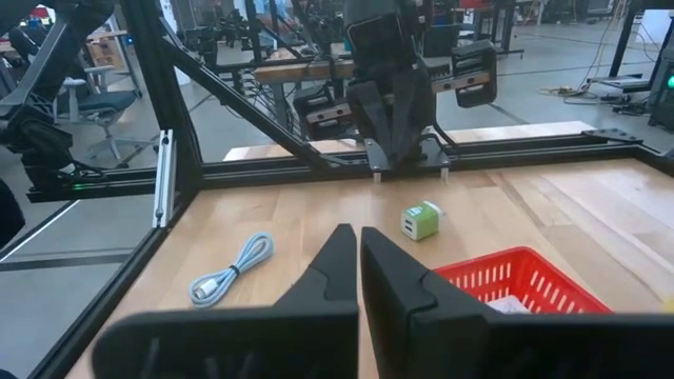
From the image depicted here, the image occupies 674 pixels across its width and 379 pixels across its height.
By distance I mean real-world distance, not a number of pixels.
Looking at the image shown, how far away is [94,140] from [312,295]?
3.534 m

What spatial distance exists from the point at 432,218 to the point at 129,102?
3.257 metres

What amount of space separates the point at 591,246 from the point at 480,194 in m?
0.151

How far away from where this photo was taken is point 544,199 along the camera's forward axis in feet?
1.540

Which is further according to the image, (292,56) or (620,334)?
(292,56)

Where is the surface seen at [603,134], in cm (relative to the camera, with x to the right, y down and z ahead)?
(46.8, -9.7, 59.3)

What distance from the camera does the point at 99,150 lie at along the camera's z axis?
109.18 inches

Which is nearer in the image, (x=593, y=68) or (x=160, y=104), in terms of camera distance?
(x=160, y=104)

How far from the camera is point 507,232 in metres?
0.412

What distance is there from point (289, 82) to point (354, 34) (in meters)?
1.560

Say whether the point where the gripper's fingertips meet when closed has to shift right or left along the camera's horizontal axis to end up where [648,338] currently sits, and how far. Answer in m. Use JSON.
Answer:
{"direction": "right", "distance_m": 0.025}

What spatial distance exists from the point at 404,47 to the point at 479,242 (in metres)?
0.235

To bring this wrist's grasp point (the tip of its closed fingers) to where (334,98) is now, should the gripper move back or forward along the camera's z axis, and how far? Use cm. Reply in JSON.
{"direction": "forward", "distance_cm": 22.5}

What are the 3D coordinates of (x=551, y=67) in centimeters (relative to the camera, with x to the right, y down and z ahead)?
(253.2, -142.9, 399.4)

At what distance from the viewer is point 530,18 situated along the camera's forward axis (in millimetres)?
4753

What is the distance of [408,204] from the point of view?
1.589ft

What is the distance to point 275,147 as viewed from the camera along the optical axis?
69.6 centimetres

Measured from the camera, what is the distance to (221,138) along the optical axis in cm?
255.1

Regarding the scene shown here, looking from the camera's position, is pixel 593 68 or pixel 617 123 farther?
pixel 593 68

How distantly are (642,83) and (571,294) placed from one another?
413.0 centimetres

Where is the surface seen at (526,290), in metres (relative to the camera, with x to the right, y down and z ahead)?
(0.165, 0.087, 0.295)

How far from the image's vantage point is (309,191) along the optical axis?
1.784ft

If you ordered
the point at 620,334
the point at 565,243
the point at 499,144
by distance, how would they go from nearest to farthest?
the point at 620,334 → the point at 565,243 → the point at 499,144

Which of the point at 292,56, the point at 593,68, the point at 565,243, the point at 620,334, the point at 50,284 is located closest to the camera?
the point at 620,334

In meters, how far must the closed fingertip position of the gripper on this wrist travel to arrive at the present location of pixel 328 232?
0.335

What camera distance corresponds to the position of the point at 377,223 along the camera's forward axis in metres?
0.450

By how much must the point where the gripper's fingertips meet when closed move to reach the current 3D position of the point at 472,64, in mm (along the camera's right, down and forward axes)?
(108, -127, 188)
